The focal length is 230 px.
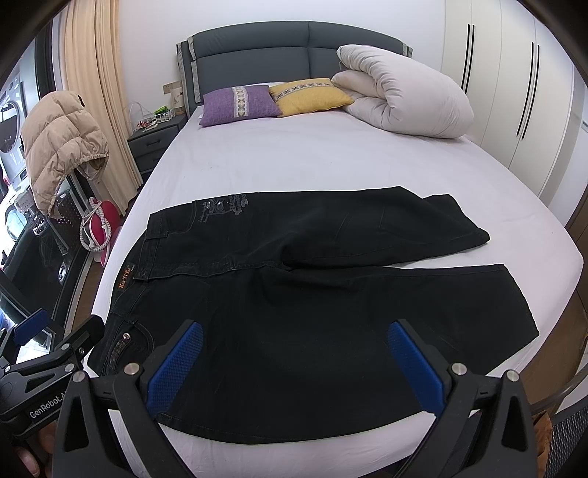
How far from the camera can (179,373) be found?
79 mm

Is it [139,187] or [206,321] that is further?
[139,187]

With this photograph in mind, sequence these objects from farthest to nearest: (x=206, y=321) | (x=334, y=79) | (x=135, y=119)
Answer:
(x=135, y=119), (x=334, y=79), (x=206, y=321)

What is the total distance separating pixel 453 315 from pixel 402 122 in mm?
860

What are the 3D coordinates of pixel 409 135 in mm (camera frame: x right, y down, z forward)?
(544, -565, 853)

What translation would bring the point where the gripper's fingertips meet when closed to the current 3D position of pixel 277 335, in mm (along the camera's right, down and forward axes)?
(-20, 57, 123)

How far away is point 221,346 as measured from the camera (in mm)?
240

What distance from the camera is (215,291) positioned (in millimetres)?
291

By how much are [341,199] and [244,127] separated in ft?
2.373

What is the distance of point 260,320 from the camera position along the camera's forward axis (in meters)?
0.265

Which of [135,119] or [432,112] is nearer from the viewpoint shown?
[432,112]

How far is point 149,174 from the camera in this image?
4.870 feet

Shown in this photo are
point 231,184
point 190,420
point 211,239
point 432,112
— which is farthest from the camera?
point 432,112

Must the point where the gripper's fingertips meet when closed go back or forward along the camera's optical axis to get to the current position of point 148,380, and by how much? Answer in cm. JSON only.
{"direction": "back", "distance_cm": 7.0}

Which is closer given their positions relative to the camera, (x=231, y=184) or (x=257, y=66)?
(x=231, y=184)

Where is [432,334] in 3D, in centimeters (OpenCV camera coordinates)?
(18.6, 10.7, 25.0)

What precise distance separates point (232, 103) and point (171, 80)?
101.7 cm

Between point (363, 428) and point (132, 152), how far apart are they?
6.625ft

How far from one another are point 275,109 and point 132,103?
1.450 metres

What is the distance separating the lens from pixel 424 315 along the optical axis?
0.271 metres

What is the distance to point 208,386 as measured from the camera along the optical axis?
0.205 meters

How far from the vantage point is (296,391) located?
0.683 feet

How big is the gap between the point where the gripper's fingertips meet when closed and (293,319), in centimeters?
14.4

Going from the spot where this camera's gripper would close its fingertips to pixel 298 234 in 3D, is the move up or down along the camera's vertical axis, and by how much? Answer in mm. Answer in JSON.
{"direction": "up", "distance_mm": 68}

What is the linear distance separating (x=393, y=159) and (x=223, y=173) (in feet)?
1.817

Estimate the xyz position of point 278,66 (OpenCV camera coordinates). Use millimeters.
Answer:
(-121, -1485, 1309)

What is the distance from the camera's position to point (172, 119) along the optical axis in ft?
4.430
